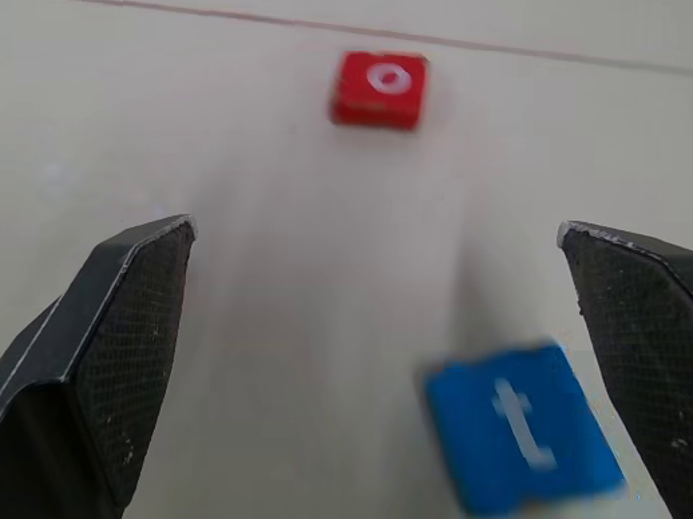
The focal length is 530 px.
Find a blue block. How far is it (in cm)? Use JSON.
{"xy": [522, 438], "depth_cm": 10.2}
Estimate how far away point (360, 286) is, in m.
0.135
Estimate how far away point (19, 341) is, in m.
0.062
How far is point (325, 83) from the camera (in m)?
0.187
